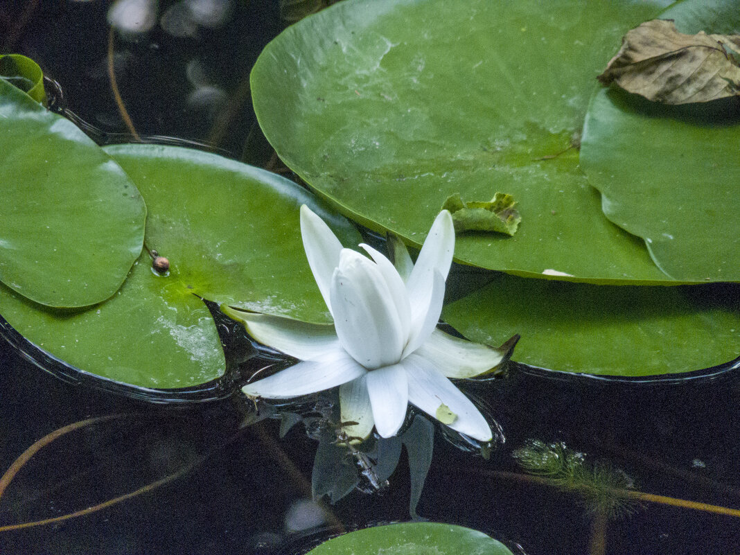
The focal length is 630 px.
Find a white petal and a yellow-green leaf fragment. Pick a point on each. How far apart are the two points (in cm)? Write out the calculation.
White petal: at (307, 377), depth ~ 26.1 cm
Yellow-green leaf fragment: at (484, 214), depth ~ 28.0 cm
Gap across the image ~ 10.3 cm
Depth gap = 28.0 - 26.1 = 1.9 cm
Straight-line distance = sqrt(gap across the image**2 + depth gap**2) = sqrt(10.3**2 + 1.9**2) = 10.5 cm
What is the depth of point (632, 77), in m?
0.299
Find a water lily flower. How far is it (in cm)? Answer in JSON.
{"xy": [377, 336], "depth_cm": 24.9}
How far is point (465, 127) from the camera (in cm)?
30.6
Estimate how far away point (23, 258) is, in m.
0.278
